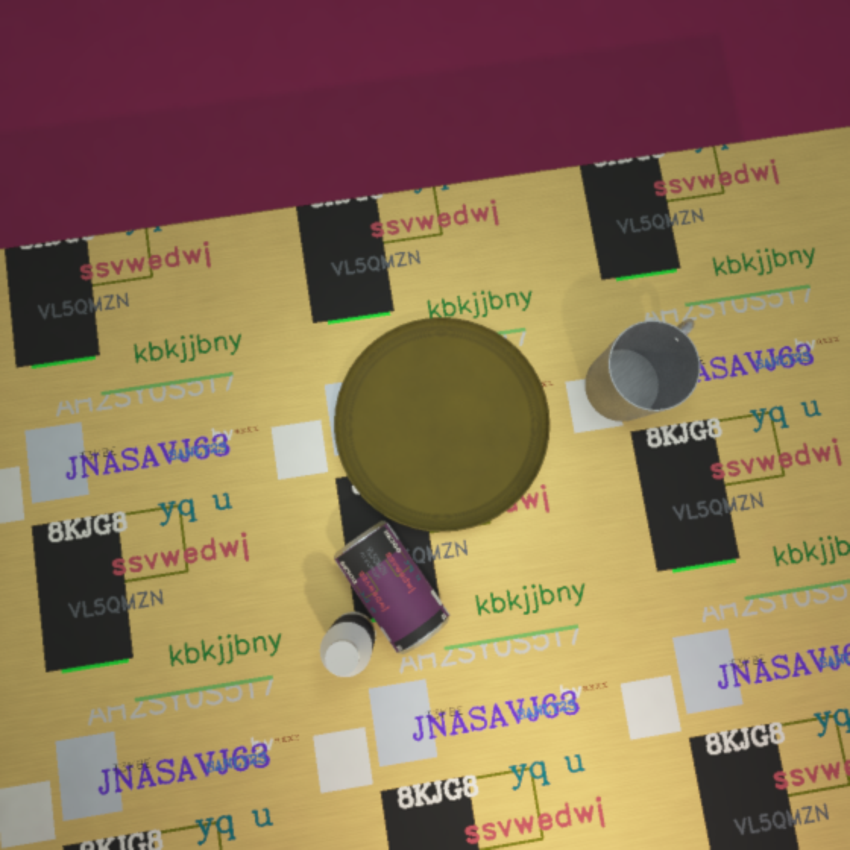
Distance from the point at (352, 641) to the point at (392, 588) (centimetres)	6.9
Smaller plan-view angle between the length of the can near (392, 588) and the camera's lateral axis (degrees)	55
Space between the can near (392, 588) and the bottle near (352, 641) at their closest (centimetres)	0.8
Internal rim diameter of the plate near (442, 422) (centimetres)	22.8
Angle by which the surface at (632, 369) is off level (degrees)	0
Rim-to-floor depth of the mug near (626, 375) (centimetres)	10.7
